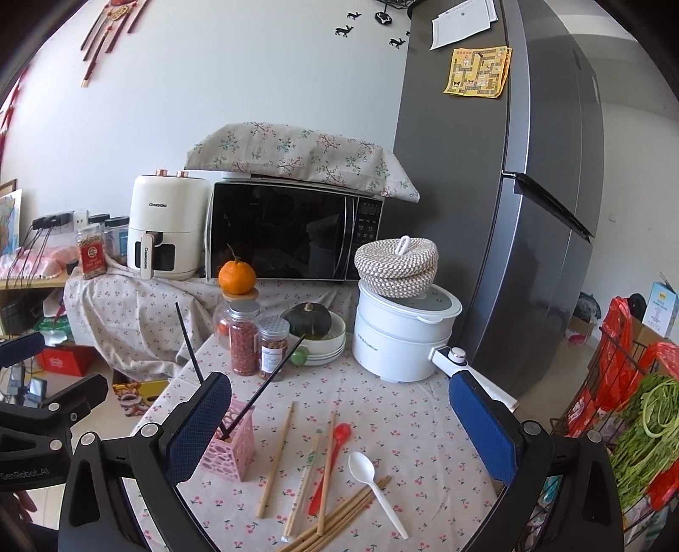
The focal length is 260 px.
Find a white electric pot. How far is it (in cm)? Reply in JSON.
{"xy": [397, 334], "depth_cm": 49.1}
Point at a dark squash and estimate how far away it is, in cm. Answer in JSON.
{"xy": [310, 319], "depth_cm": 55.2}
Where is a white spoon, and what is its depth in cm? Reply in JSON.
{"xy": [361, 468], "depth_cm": 33.4}
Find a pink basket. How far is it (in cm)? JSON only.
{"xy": [227, 459], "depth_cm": 25.5}
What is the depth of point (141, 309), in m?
0.546
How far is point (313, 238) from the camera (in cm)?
66.6
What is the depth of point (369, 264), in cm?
47.4
